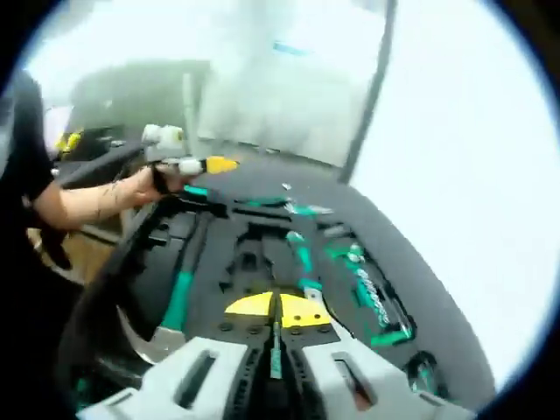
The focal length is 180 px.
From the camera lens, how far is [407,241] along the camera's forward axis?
0.454m

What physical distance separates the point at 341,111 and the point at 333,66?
22.5cm

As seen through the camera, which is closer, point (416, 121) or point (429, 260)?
point (429, 260)

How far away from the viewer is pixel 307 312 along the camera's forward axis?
0.084 metres

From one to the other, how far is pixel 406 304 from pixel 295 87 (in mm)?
814

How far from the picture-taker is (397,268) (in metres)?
0.301

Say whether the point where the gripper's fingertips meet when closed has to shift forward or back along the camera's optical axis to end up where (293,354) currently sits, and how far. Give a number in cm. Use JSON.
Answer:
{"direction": "back", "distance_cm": 7.4}

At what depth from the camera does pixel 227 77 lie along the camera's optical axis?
621mm

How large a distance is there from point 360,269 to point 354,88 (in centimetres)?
81.0

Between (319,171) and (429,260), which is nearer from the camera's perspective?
(429,260)

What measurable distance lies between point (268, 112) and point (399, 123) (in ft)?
1.777

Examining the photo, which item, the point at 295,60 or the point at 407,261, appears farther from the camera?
the point at 295,60

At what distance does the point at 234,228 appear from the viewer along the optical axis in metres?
0.257

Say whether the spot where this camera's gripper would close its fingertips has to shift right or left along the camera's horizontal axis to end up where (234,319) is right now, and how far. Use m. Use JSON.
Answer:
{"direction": "left", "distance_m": 0.031}

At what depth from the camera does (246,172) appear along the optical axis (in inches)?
23.48

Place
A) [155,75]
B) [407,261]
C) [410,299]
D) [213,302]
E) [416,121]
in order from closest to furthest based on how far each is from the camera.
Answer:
1. [213,302]
2. [410,299]
3. [407,261]
4. [416,121]
5. [155,75]

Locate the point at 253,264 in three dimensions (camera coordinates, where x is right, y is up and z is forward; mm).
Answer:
(-29, -66, 213)

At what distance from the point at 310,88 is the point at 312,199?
50.9 cm

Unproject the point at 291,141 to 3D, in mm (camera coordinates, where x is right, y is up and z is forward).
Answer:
(64, 306, 794)

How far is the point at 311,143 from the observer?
807 millimetres

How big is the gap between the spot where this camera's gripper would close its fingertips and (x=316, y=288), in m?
0.084

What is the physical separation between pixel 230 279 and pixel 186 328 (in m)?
0.073

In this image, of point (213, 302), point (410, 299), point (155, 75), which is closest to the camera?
point (213, 302)

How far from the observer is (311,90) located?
2.217 ft

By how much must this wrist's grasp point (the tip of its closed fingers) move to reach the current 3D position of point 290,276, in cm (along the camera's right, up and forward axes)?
(0.4, -2.2, 7.8)

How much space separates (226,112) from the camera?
705 mm

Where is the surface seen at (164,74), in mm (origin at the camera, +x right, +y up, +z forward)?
(-518, 614, 558)
